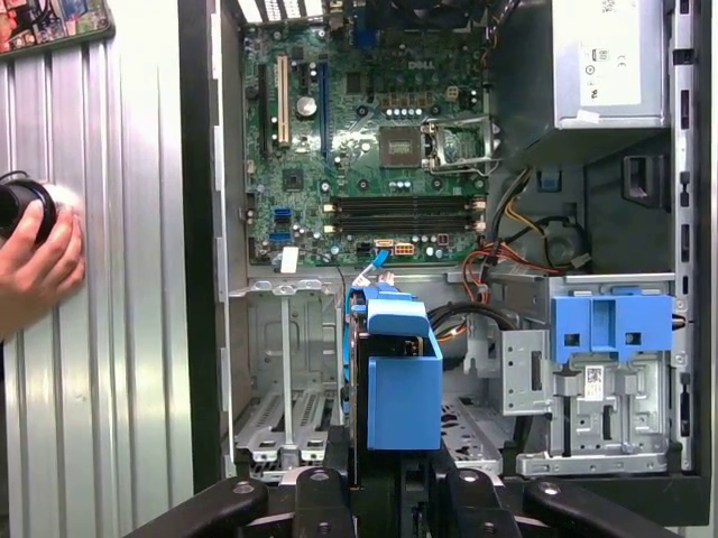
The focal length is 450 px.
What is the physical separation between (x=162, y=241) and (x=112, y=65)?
0.639ft

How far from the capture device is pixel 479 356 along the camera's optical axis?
0.415 m

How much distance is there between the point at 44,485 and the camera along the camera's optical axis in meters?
0.476

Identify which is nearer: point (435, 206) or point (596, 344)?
point (596, 344)

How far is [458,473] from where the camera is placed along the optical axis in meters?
0.111

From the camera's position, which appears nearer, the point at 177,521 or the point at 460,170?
the point at 177,521

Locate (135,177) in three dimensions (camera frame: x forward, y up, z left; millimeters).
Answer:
(471, 104, 239)

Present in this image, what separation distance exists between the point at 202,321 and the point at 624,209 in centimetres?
35.7

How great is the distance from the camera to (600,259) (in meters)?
0.427

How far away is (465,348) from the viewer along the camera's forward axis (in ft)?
1.527

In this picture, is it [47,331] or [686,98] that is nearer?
[686,98]

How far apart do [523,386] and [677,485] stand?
126mm

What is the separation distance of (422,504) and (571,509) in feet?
0.131

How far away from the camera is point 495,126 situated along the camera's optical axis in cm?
42.8

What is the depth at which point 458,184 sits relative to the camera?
45.3cm

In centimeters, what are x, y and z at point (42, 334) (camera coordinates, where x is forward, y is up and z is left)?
(47.3, -6.4, 34.2)

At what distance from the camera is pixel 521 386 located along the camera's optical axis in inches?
12.31
